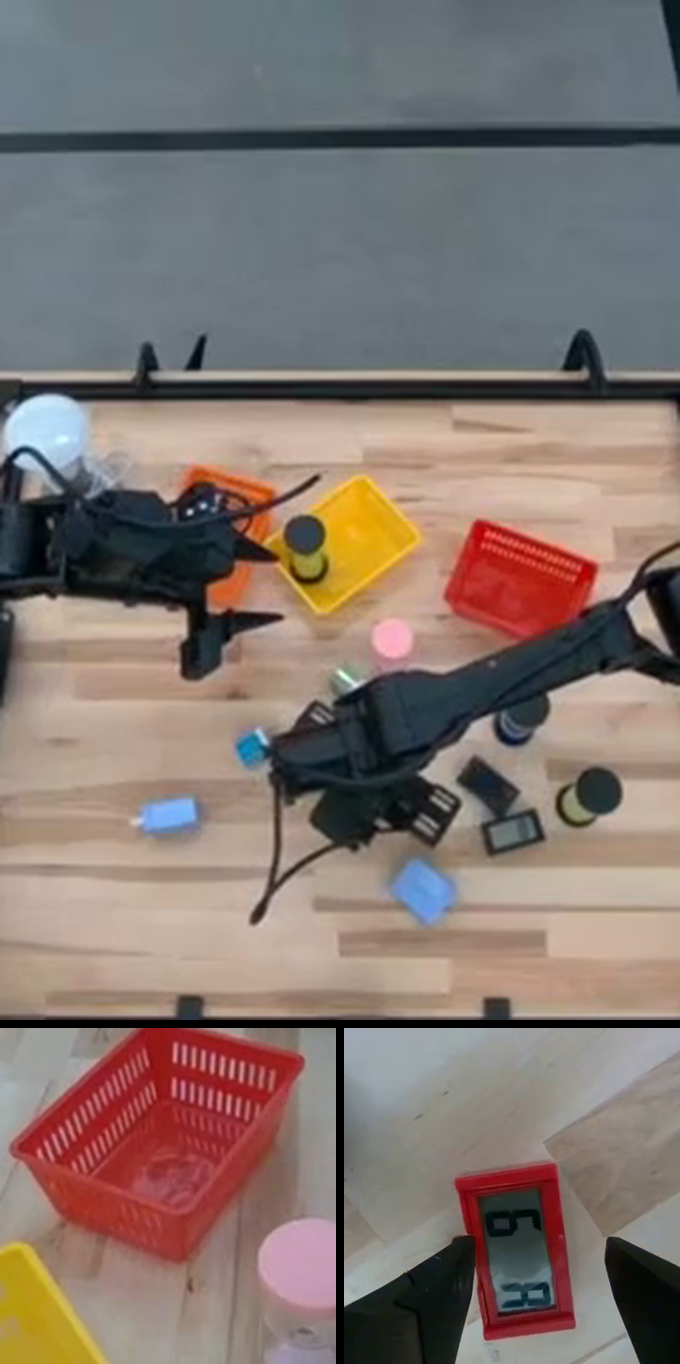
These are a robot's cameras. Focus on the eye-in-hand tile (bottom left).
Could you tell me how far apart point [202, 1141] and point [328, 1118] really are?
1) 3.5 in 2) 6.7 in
1
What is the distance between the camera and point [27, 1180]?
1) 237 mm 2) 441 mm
2
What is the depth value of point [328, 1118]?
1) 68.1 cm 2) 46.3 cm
2
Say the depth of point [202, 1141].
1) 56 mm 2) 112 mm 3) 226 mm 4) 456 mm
4
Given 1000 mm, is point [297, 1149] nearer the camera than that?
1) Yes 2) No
1
